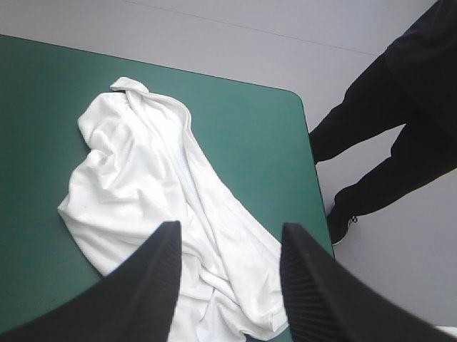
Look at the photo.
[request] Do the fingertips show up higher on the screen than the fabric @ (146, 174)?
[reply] No.
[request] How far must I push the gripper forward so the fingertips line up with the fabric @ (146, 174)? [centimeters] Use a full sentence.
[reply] Along the tool axis, the fabric @ (146, 174) sits beyond the tool tip by 38.6 cm.
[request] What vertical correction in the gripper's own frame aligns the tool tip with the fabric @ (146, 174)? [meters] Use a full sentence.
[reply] For the arm to point straight at the fabric @ (146, 174), its up/down shift in the gripper's own frame is 0.145 m down.
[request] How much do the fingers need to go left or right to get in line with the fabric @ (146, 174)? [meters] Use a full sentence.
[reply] The arm's lateral step to align the jaws with the fabric @ (146, 174) is 0.126 m left.
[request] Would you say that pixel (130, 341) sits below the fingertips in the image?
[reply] Yes.
